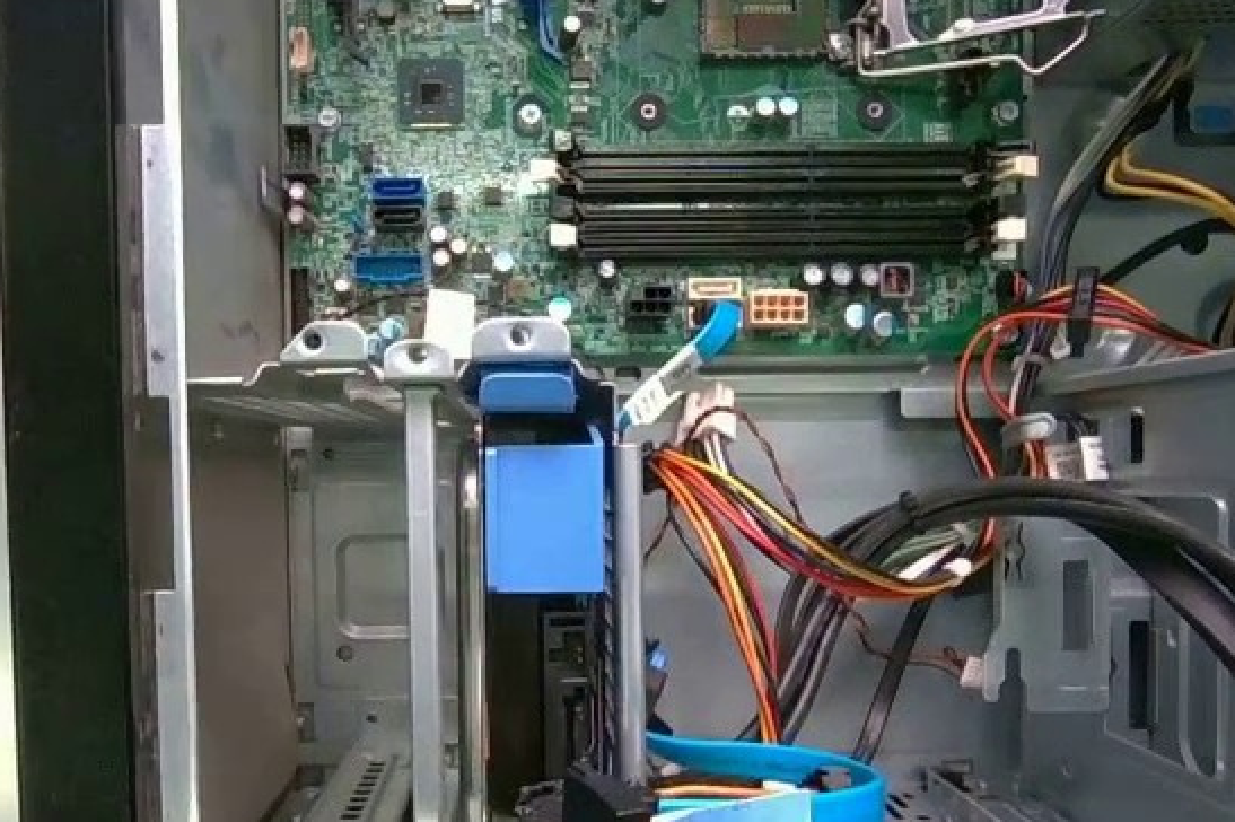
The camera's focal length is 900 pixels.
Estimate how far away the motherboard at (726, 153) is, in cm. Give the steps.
True size ~ 23.9 cm
Edge pixels: (285, 153), (1017, 153)
Size in the image = 1017 - 285 = 732 px
Distance = focal length * true size / size in the image = 900 * 23.9 / 732 = 29.4 cm
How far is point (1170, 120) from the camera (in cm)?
30.9
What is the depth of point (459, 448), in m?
0.172
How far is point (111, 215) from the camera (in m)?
0.142
